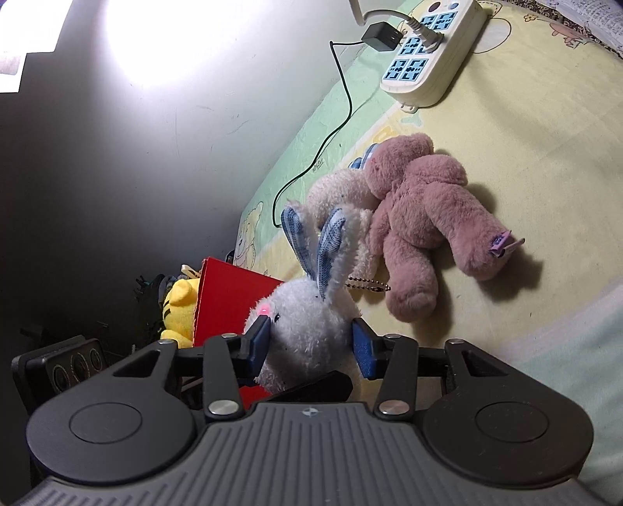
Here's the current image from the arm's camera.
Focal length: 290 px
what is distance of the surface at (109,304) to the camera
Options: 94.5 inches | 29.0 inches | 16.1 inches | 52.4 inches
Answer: 52.4 inches
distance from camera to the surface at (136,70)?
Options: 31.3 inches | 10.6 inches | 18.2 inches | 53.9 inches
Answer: 18.2 inches
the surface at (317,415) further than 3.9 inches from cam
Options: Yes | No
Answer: No
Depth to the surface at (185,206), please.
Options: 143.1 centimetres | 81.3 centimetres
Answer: 81.3 centimetres
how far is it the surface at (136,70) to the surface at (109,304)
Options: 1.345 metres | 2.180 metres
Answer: 1.345 metres
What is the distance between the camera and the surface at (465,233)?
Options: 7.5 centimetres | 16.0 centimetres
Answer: 16.0 centimetres
